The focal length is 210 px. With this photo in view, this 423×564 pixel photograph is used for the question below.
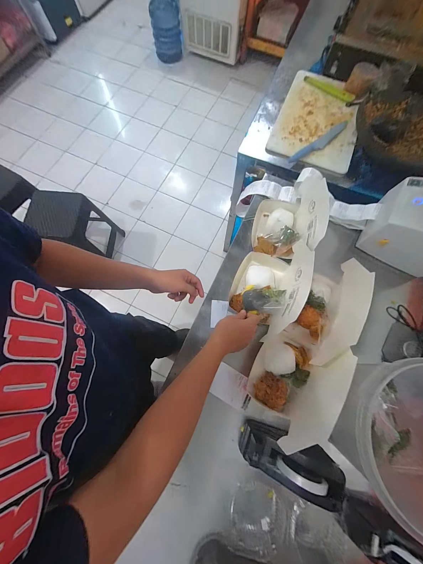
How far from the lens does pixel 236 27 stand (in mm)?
1804

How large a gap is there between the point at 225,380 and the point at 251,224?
0.472m

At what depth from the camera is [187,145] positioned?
182.5cm

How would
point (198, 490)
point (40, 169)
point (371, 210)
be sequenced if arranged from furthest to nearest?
point (40, 169) → point (371, 210) → point (198, 490)

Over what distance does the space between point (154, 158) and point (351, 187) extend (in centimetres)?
168.9

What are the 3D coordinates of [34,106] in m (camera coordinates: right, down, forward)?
(-1.565, -1.550, 1.843)

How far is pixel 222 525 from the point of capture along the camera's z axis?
1.495 feet

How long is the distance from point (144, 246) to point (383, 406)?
1542mm

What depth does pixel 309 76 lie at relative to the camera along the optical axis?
2.754 feet

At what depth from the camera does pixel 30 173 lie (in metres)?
1.679

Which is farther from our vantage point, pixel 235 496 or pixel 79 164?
pixel 79 164

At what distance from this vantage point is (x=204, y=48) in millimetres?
1970

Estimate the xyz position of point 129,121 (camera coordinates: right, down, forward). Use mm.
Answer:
(-745, -1459, 1889)

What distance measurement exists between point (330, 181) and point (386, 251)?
0.306 metres

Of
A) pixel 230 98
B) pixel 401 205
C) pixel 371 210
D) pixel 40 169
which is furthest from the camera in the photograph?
pixel 230 98

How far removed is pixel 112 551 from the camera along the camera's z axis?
0.746 feet

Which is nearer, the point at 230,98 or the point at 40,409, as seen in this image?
the point at 40,409

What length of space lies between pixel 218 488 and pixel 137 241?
146.9 cm

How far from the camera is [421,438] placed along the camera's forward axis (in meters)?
0.457

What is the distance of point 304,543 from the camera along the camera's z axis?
44.0 centimetres

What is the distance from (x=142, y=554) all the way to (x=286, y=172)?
111.7 centimetres

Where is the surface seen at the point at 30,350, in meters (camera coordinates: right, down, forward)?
(-0.170, 0.064, 0.195)

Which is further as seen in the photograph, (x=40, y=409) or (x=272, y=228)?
(x=272, y=228)
